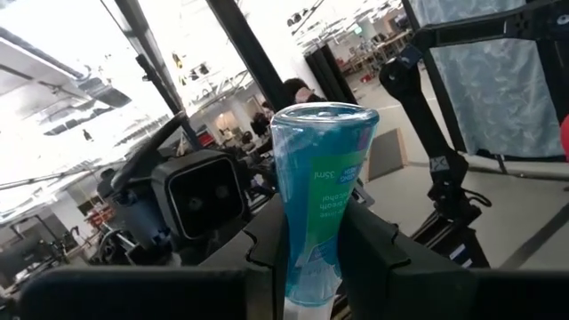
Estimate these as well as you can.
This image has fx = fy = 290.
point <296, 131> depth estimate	79 millimetres
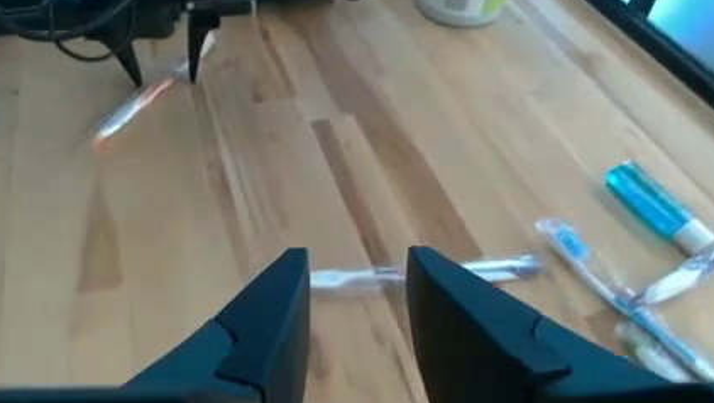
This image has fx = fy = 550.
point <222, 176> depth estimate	464 millimetres
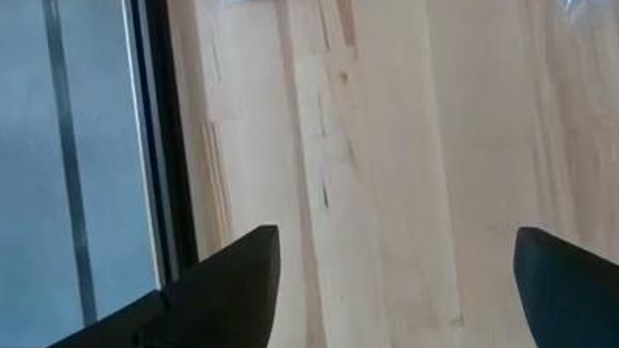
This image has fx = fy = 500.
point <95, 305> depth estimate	1848 millimetres
